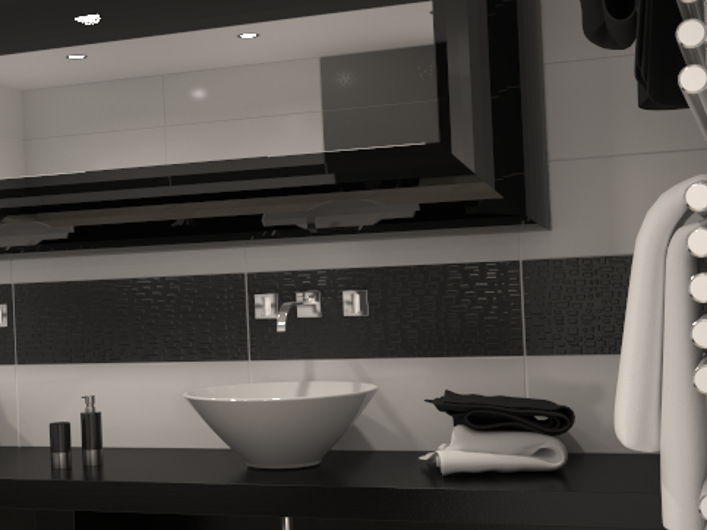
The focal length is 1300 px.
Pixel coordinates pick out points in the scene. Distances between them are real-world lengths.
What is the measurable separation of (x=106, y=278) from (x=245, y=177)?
28.2 inches

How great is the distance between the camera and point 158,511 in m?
3.46

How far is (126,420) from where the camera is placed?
4209 millimetres

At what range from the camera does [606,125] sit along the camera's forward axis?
12.4ft

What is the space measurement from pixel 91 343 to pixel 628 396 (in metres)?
3.32

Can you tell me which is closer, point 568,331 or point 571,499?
point 571,499

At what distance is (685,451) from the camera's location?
1.11 meters

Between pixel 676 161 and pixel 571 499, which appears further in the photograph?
pixel 676 161

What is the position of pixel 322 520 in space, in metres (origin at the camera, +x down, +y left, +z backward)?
(0.75, 0.09, -3.82)

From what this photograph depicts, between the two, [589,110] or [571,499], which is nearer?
[571,499]

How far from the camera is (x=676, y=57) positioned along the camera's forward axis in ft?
4.29

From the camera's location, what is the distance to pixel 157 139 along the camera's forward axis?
3888mm

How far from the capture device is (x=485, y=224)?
3734 mm

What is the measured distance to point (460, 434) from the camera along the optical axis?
3.44 metres

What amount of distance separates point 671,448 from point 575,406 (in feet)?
8.92

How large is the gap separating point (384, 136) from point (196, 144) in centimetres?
58

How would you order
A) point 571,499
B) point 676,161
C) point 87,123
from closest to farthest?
point 571,499 < point 676,161 < point 87,123

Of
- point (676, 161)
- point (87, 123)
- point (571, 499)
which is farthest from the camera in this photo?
point (87, 123)

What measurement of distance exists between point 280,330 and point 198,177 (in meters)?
0.52

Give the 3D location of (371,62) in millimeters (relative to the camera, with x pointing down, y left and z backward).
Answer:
(-573, -47, -3696)

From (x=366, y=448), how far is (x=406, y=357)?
0.31 m

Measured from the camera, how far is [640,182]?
3.75 meters

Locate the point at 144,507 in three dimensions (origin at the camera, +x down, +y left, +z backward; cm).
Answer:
(66, 56, -347)
